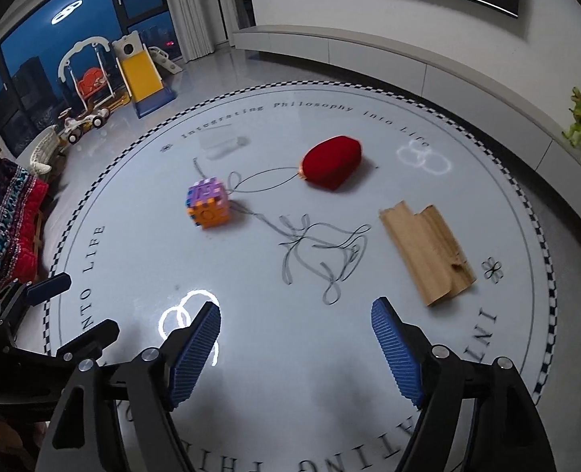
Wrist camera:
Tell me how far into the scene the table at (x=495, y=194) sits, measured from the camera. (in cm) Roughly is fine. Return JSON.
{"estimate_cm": 26}
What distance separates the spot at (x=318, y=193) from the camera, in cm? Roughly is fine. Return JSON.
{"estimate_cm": 29}
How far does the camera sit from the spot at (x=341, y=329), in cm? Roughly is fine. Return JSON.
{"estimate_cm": 20}
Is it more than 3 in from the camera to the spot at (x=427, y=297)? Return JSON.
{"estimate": true}
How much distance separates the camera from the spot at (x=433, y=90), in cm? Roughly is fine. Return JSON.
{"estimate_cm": 86}
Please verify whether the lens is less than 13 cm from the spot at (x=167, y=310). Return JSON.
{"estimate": false}
